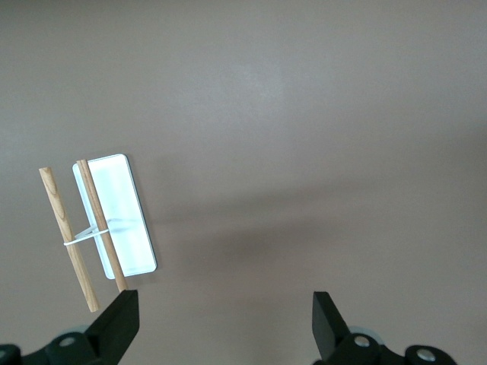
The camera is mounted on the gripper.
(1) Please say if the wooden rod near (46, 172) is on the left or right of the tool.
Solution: left
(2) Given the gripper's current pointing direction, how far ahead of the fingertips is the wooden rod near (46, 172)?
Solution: 27.2 cm
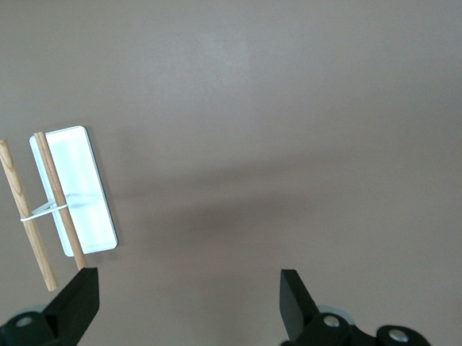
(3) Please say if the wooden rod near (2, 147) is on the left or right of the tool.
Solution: left
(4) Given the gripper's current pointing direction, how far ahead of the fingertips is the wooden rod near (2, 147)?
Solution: 27.2 cm
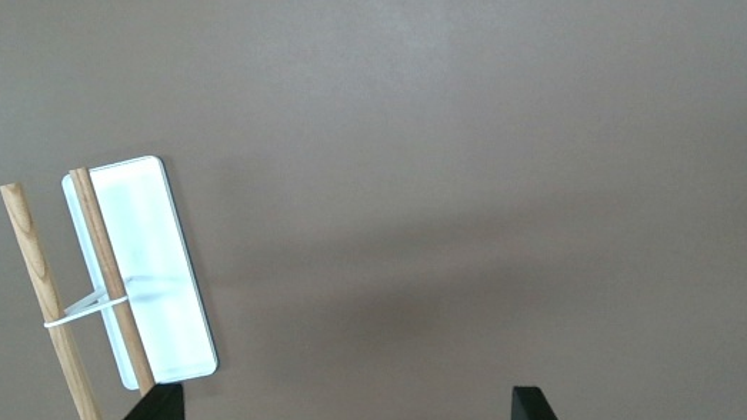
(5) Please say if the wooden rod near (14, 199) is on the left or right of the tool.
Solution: left
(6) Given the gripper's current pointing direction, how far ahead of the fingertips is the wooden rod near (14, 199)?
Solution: 27.9 cm
